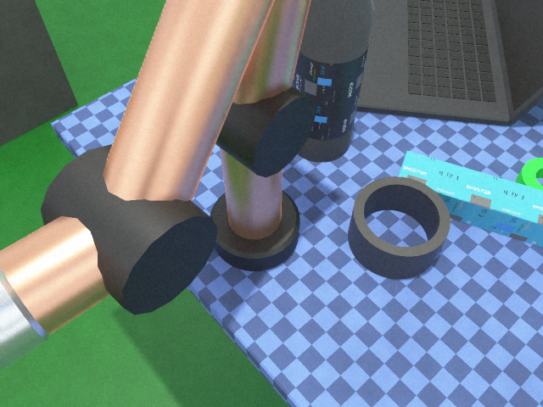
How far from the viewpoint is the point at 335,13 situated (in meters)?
0.466

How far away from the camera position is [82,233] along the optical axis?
0.286 m

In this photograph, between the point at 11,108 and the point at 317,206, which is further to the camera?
the point at 11,108

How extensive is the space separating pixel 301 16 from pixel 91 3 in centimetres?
205.4

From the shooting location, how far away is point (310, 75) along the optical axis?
523 millimetres

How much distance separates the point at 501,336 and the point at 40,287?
422mm

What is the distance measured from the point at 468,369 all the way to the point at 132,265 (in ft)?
1.161

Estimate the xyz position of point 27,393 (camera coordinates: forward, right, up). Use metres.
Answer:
(1.235, -0.579, -0.452)

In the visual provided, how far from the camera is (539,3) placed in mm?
669

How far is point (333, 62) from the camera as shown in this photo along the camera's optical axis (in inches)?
19.76

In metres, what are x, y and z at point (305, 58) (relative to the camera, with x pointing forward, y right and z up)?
(0.512, 0.033, 0.143)

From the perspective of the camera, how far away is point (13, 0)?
55.67 inches

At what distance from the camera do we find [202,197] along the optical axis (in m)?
0.596

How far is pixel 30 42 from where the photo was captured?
1523mm

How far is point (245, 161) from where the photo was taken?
1.294ft

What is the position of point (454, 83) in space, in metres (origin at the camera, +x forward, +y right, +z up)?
(0.687, 0.242, 0.159)

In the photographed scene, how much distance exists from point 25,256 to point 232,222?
0.258m

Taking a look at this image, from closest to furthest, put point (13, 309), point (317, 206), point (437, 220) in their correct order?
1. point (13, 309)
2. point (437, 220)
3. point (317, 206)

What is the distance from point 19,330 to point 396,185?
39.3 centimetres

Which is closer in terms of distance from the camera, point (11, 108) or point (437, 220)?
point (437, 220)

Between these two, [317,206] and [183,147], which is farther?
[317,206]

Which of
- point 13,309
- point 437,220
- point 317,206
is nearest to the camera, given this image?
point 13,309
